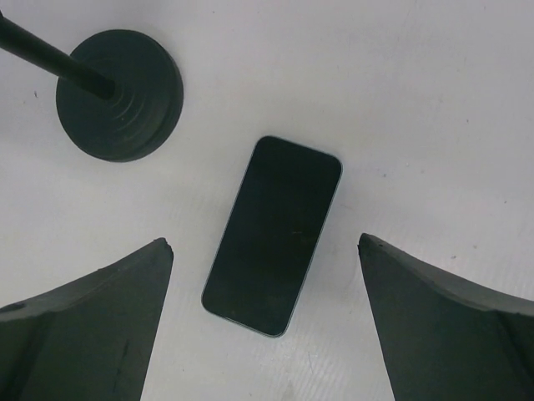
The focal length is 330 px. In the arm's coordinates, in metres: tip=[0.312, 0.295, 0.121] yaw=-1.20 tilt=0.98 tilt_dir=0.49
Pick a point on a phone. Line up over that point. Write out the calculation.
Phone: at (269, 240)
Spot straight below the gripper: (288, 238)
Gap right in the picture: about -0.015 m
Gap up in the picture: about -0.002 m
Picture right, in the arm's axes = (cos(yaw), sin(yaw)) = (cos(-1.20), sin(-1.20)) = (0.362, -0.932)
Picture up, in the arm's axes = (-sin(yaw), cos(yaw)) = (0.932, 0.362)
Move = gap right * picture right + gap up * picture up = -0.015 * (0.362, -0.932) + (-0.002) * (0.932, 0.362) = (-0.007, 0.013) m
Target = tip + move = (0.312, 0.295) + (-0.007, 0.013) = (0.305, 0.308) m
Length of the move = sqrt((-0.007)^2 + 0.013^2) = 0.015 m
Lined up to begin with (within 0.02 m)? 0.015 < 0.02, so yes
